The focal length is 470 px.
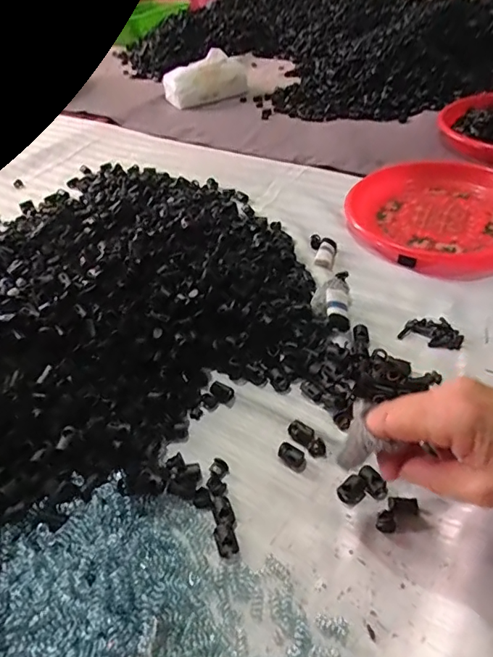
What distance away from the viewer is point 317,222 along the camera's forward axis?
0.601 meters

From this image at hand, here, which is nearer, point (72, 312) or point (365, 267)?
point (72, 312)

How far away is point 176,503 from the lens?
0.338 meters

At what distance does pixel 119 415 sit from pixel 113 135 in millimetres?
676

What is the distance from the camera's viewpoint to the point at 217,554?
314mm

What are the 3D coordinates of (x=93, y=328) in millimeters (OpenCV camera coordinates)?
(-130, 0, 401)

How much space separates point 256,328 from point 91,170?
506mm

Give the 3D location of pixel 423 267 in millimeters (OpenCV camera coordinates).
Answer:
(190, -66, 505)

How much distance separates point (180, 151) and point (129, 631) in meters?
0.720

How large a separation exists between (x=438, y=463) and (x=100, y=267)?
1.077ft

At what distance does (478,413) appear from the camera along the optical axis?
24.0cm

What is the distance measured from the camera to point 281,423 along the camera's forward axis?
38.7 cm

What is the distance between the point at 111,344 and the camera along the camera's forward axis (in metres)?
0.391

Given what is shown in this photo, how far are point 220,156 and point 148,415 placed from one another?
523 mm

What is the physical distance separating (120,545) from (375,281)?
1.161 ft

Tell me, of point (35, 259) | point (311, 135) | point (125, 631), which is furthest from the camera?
point (311, 135)

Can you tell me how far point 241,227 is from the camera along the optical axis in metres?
0.563

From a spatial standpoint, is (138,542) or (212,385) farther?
(212,385)

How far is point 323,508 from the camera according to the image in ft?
1.100

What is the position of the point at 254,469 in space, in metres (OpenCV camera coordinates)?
(0.006, 0.108, 0.361)

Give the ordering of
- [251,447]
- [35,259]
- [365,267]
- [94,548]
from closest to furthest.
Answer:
[94,548]
[251,447]
[35,259]
[365,267]

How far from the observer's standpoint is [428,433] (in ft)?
0.827

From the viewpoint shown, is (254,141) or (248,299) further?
(254,141)
